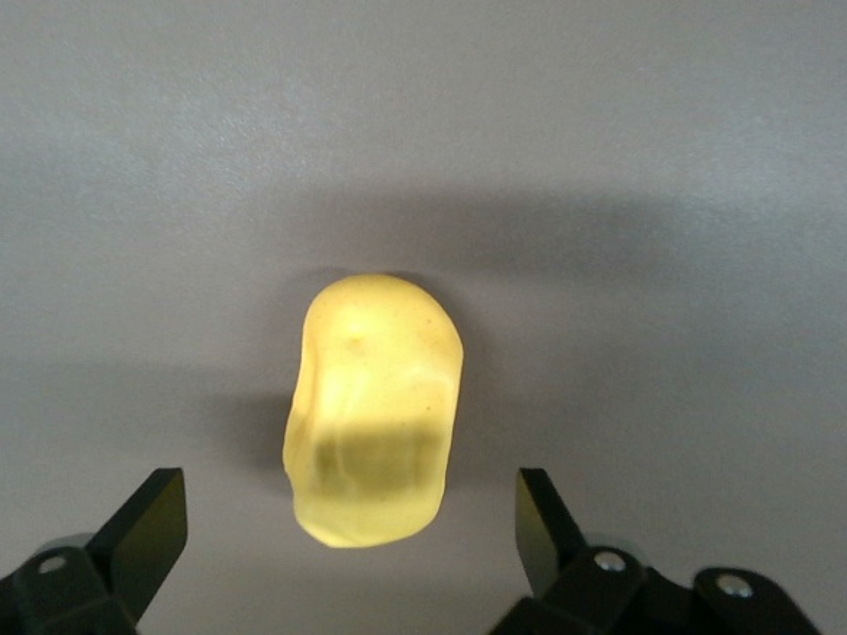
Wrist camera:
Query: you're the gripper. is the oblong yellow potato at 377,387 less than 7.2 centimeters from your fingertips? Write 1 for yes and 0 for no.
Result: 1
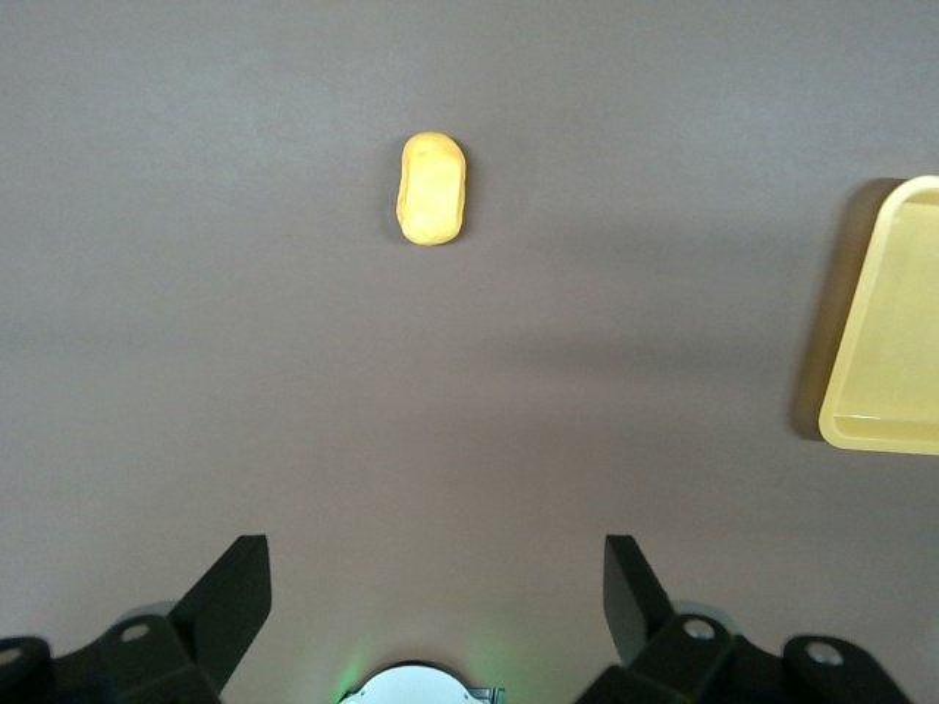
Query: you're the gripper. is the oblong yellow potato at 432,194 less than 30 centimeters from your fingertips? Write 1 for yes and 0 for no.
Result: 0
